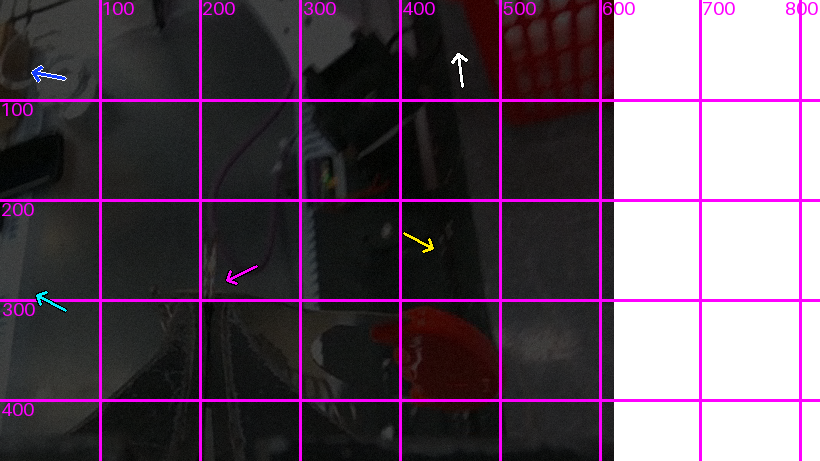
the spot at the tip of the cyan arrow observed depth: 0.71 m
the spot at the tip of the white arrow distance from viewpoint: 0.66 m
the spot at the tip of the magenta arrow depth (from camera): 0.64 m
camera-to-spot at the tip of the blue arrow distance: 0.85 m
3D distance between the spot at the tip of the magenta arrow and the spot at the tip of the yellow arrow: 0.19 m
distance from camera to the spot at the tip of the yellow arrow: 0.59 m
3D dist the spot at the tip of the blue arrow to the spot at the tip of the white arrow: 0.54 m
